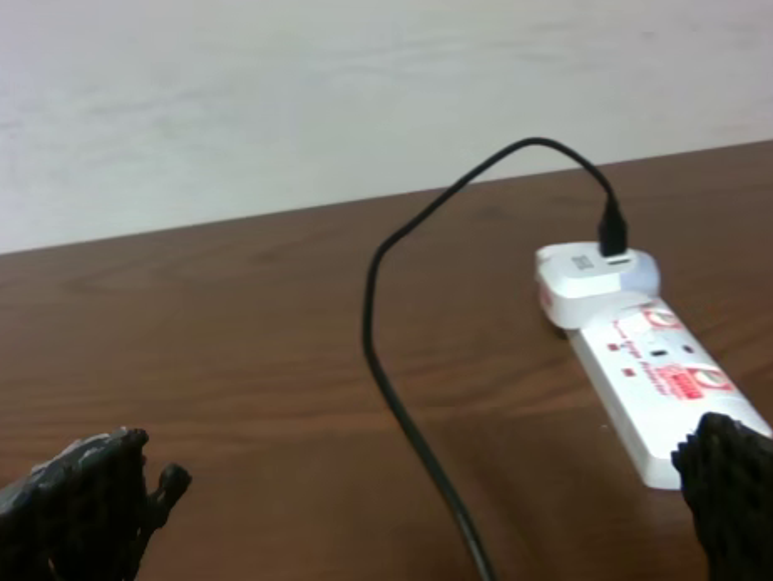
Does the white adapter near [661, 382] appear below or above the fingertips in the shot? Above
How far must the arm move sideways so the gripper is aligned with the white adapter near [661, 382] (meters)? Right 0.140 meters
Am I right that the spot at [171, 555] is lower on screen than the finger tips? Yes
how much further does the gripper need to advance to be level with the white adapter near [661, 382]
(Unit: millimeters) 172 millimeters
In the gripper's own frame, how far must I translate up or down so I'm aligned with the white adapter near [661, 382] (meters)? Down 0.102 meters
